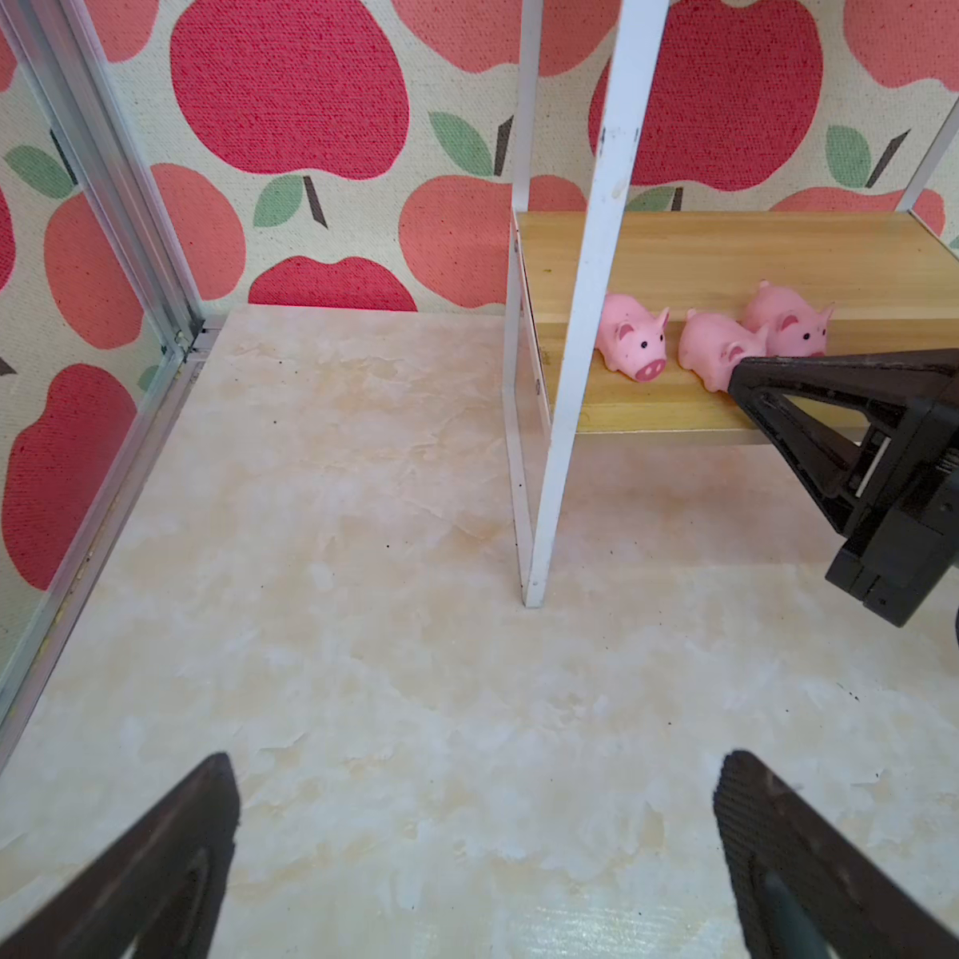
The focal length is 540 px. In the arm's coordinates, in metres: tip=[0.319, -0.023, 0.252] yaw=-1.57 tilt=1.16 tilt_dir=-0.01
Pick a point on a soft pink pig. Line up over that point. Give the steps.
Soft pink pig: at (632, 344)
Spot straight below the gripper: (471, 889)
Offset right in the image ~ 0.079 m
Offset up in the image ~ 0.190 m
Image right, in the arm's axes = (cos(yaw), sin(yaw)) = (cos(-1.57), sin(-1.57)) = (0.001, -1.000)
Image up, in the arm's axes = (-sin(yaw), cos(yaw)) = (1.000, 0.001)
Move = offset right * image right + offset up * image up = 0.079 * (0.001, -1.000) + 0.190 * (1.000, 0.001) = (0.190, -0.079) m
New position = tip + move = (0.319, -0.023) + (0.190, -0.079) = (0.509, -0.102) m
Length of the move = sqrt(0.190**2 + (-0.079)**2) = 0.206 m
Lined up before the move (within 0.02 m)? 0.206 >= 0.02, so no
